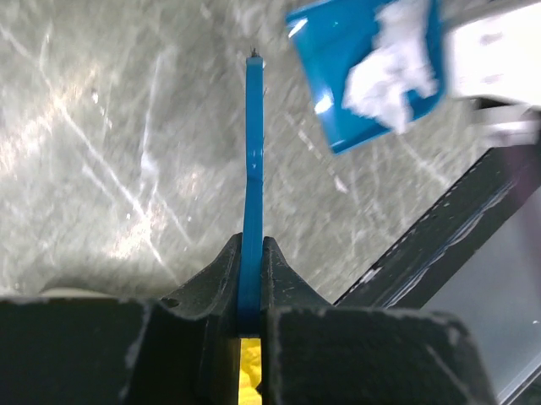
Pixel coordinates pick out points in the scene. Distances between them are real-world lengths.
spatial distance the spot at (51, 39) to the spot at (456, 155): 39.8 centimeters.
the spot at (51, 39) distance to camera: 21.5 centimeters.
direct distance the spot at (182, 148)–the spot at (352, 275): 24.3 centimeters.
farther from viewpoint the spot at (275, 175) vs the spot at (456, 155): The spot at (456, 155).
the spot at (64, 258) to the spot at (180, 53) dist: 18.7 centimeters.
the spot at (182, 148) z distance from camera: 26.9 centimeters.
